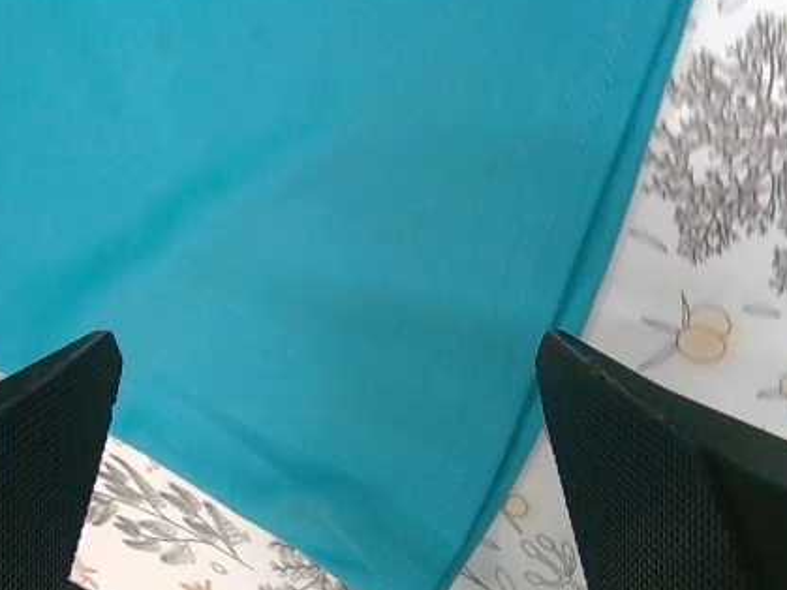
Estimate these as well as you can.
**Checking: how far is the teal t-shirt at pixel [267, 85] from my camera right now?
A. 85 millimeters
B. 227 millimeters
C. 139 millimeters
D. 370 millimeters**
B

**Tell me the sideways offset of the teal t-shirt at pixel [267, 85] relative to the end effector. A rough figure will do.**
left: 19 millimeters

